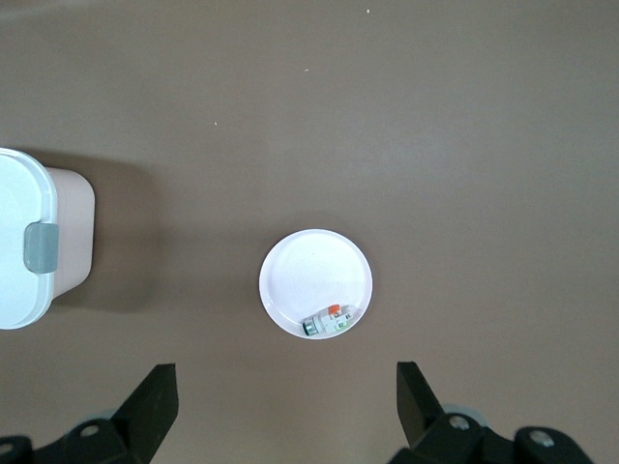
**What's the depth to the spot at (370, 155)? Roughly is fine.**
approximately 602 mm

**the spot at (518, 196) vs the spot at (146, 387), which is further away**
the spot at (518, 196)

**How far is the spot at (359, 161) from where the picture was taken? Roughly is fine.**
approximately 603 mm

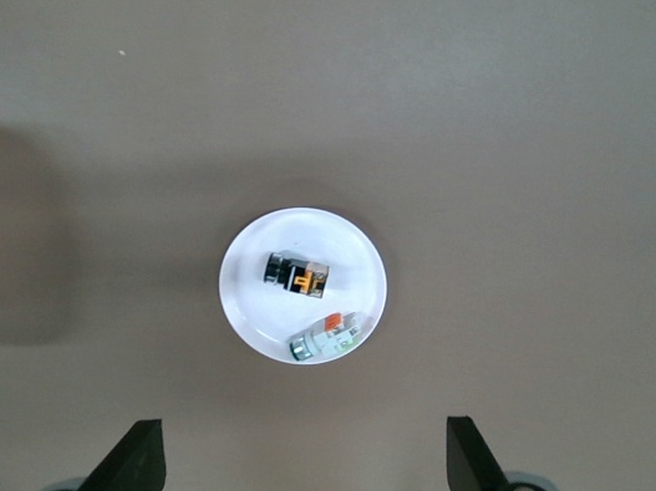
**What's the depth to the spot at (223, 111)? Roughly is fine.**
approximately 504 mm

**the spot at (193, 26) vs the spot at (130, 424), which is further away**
the spot at (130, 424)

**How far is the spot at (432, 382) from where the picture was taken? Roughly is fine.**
approximately 580 mm

